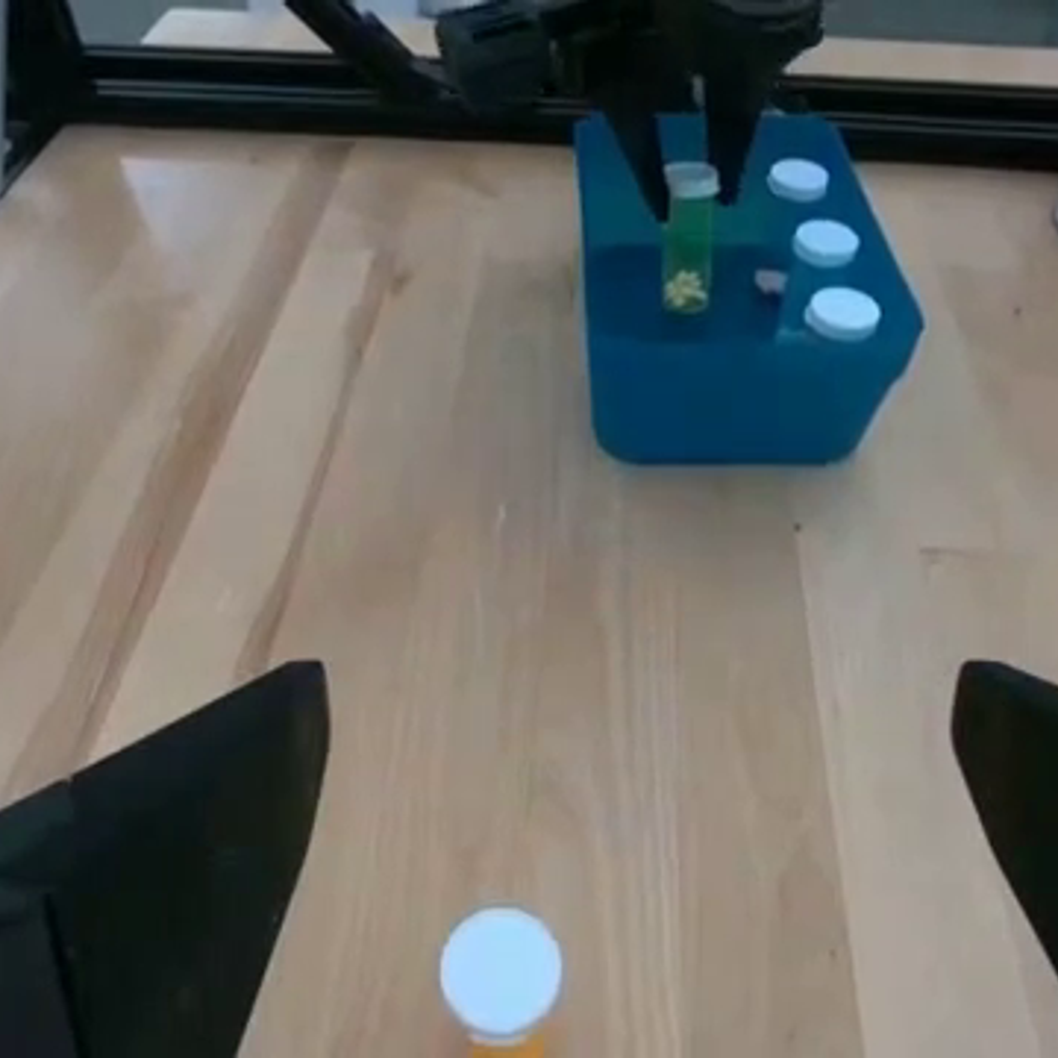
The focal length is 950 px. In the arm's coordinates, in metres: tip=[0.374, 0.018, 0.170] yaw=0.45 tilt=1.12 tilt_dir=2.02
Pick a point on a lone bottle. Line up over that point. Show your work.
Lone bottle: at (498, 974)
Spot straight below the gripper: below the image
Error right in the image ≈ -0.022 m
Error up in the image ≈ 0.008 m
Image right, in the arm's axes = (cos(yaw), sin(yaw)) = (cos(0.45), sin(0.45)) = (0.900, 0.435)
Image up, in the arm's axes = (-sin(yaw), cos(yaw)) = (-0.435, 0.900)
Move = error right × image right + error up × image up = -0.022 × (0.900, 0.435) + 0.008 × (-0.435, 0.900) = (-0.023, -0.002) m
New position = tip + move = (0.374, 0.018) + (-0.023, -0.002) = (0.351, 0.016) m
Length of the move = √((-0.023)² + (-0.002)²) = 0.023 m
Lined up before moving (within 0.02 m)? 0.023 ≥ 0.02, so no
